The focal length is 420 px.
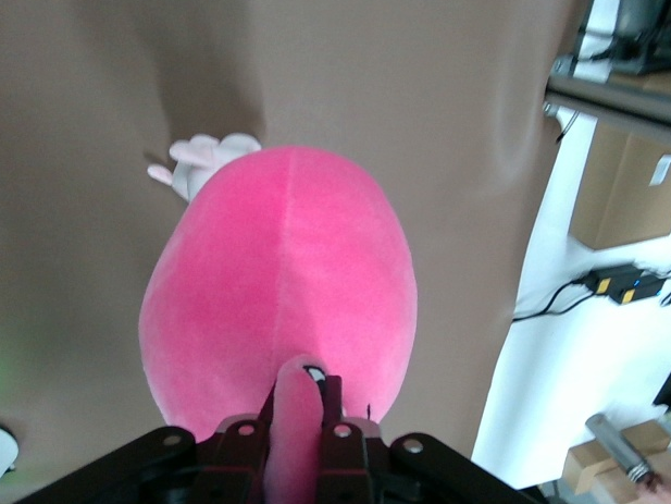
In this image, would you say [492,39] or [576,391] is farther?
[576,391]

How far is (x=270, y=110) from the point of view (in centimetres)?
55.1

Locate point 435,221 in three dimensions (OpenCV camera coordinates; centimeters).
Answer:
(16.5, -5.0, 69.9)

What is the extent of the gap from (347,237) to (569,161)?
66.6 cm

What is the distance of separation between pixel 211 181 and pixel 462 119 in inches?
19.95

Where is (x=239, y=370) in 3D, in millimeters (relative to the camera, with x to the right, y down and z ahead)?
(-36, 44, 157)

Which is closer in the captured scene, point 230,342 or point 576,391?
point 230,342

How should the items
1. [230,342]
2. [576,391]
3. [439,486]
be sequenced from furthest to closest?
[576,391], [230,342], [439,486]

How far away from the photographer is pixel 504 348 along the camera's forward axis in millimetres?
920

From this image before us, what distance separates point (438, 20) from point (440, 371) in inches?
26.18

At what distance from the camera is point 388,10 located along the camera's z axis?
0.525 m

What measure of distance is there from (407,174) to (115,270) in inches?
17.76

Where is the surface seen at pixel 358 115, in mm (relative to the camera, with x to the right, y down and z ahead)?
(31, -187, 582)

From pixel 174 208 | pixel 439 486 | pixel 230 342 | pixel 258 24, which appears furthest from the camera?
pixel 174 208

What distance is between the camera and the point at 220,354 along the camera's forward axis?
0.159 metres

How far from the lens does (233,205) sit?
0.188 metres

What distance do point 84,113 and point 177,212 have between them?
0.161m

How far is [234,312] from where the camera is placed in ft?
0.539

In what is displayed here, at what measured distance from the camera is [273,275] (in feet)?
0.558

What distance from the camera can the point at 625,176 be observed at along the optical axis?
0.680 meters

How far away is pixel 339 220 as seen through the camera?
0.189 m

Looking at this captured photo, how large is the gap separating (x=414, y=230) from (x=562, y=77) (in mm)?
307
